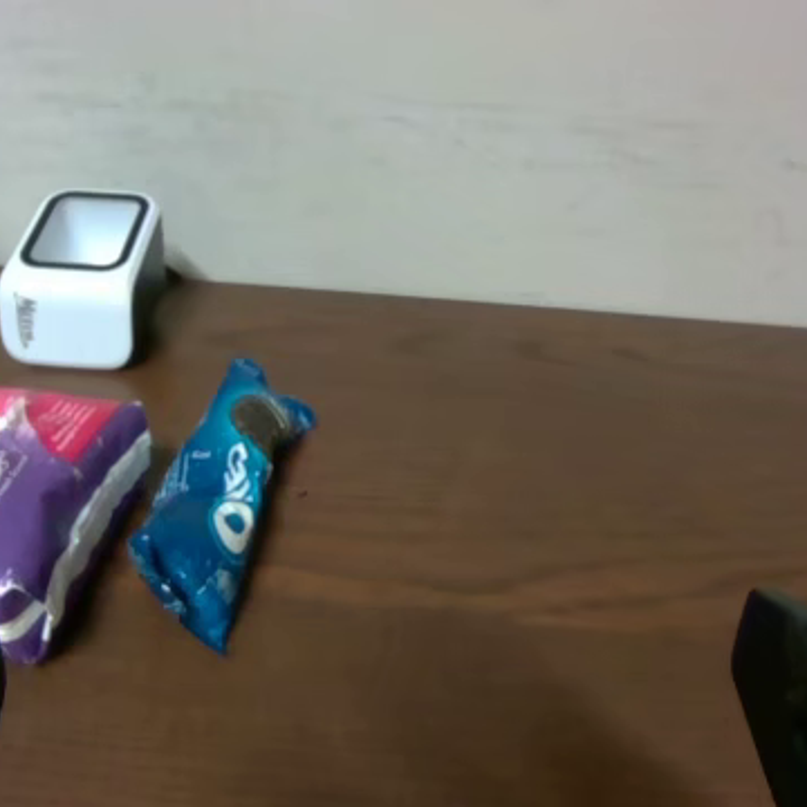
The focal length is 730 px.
How deep is the blue packet relative to the fingertips, in the gripper's pointing direction, in cm? A rough figure will do. Number only.
=> 17
From the wrist camera view, is the blue packet on the gripper's left side? Yes or no?
=> Yes
